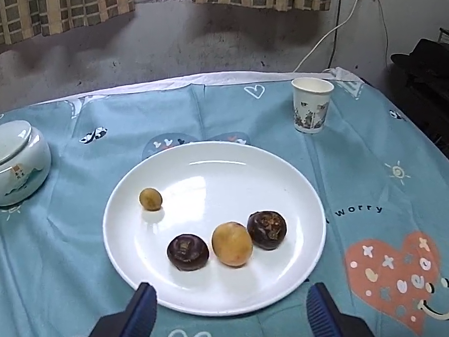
- If this picture were projected onto a screen, which side would the small yellow-green fruit at (150, 198) be on for the audience in front: right or left?
Options: left | right
- left
- Suppose a calibration error shifted a marker from the paper cup to the small yellow-green fruit at (150, 198). In which direction is the shift, right or left?
Options: right | left
- left
- To crop the paper cup out of the photo while keeping the pale lidded ceramic jar, which edge should you trim from: bottom or top?
Options: bottom | top
- top
- If the paper cup shifted slightly left in the frame, would the horizontal distance between the paper cup and the larger yellow fruit at (232, 244) shrink?
Options: yes | no
- yes
- If you could just squeeze the larger yellow fruit at (232, 244) through an opening, would the pale lidded ceramic jar make it through that same opening?
Options: yes | no
- no
- If a loop walks image rows from top to bottom, which of the pale lidded ceramic jar or the larger yellow fruit at (232, 244) does it hit last?
Options: the larger yellow fruit | the pale lidded ceramic jar
- the larger yellow fruit
